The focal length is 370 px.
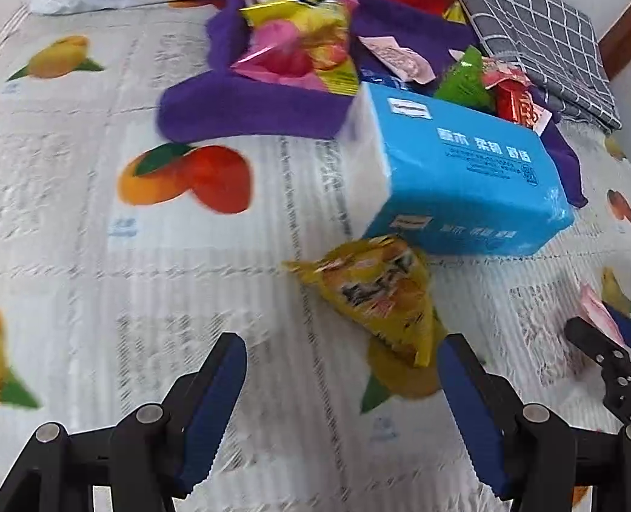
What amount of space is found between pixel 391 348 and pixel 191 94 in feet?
0.612

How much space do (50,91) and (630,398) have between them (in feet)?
1.388

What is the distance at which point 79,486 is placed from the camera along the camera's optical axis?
59 millimetres

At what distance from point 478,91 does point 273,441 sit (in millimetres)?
313

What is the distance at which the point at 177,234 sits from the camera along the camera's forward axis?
19.2 cm

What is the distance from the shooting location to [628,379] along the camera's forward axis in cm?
14.8

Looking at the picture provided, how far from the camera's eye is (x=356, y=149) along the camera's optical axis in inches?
8.56

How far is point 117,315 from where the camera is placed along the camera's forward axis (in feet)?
0.535

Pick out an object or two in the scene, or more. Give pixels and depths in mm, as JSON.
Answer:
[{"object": "purple cloth", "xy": [252, 109], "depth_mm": 220}, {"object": "yellow triangular snack bag", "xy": [379, 288], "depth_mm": 173}, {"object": "blue tissue pack", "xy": [461, 176], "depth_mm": 188}, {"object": "packet", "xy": [594, 309], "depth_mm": 206}, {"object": "grey checked cloth", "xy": [537, 36], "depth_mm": 399}]

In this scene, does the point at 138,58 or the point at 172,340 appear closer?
the point at 172,340

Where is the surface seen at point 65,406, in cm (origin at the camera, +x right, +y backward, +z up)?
(-11.7, -13.4, -7.0)

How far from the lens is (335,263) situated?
0.579ft

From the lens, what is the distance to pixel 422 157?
7.33 inches

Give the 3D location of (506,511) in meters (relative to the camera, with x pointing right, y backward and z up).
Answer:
(0.109, -0.161, -0.154)

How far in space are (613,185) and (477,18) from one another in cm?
28.7

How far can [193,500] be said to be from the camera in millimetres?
133

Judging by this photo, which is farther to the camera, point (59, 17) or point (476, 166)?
point (59, 17)

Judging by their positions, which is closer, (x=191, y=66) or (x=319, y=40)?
(x=319, y=40)
